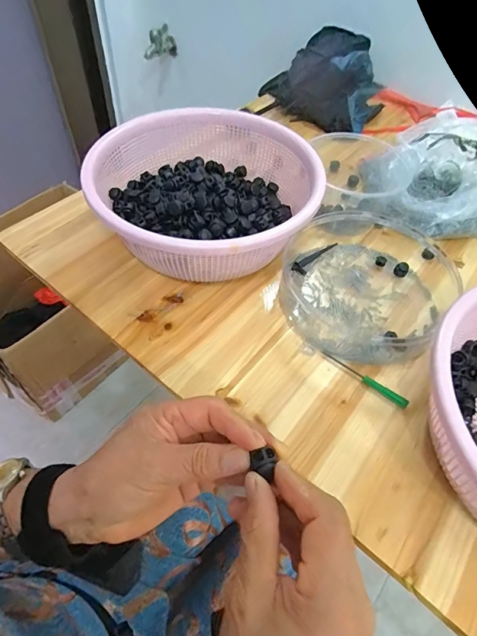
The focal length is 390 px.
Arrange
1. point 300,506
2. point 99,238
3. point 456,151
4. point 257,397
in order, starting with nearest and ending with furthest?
point 300,506, point 257,397, point 99,238, point 456,151

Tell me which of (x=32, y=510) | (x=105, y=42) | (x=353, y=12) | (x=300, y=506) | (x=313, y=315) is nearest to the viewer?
(x=300, y=506)

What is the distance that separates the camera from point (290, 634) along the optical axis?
16.8 cm

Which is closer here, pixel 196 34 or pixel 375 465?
pixel 375 465

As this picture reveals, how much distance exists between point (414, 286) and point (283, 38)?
38.49 inches

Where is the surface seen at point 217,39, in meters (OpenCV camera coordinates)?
(-0.059, -0.785, 1.098)

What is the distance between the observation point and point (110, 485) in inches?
9.20

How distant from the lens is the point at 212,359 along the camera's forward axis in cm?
42.2

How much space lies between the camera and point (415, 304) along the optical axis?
477 mm

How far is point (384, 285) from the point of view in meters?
0.494

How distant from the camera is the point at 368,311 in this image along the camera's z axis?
464mm

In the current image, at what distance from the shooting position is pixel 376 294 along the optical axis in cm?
48.2

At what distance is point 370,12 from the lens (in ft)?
3.419

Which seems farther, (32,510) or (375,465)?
(375,465)

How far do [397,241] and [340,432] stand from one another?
30.8cm

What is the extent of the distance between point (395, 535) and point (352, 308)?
0.786 feet

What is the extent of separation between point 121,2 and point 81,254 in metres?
0.969

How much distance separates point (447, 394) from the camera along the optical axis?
298mm

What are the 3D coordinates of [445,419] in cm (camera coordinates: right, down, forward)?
(15.6, 7.7, 29.4)

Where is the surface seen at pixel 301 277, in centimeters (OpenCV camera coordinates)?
(7.9, -5.1, 48.9)

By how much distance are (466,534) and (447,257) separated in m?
0.348

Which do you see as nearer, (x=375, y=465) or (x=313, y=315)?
(x=375, y=465)

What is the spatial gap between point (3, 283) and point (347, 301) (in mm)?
1127
